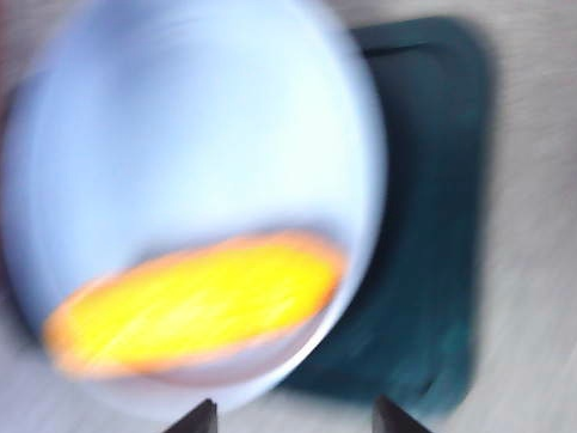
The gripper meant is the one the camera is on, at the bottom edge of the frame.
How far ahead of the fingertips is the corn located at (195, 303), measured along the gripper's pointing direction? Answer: 95 mm ahead.
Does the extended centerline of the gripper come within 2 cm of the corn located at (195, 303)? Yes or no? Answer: No.
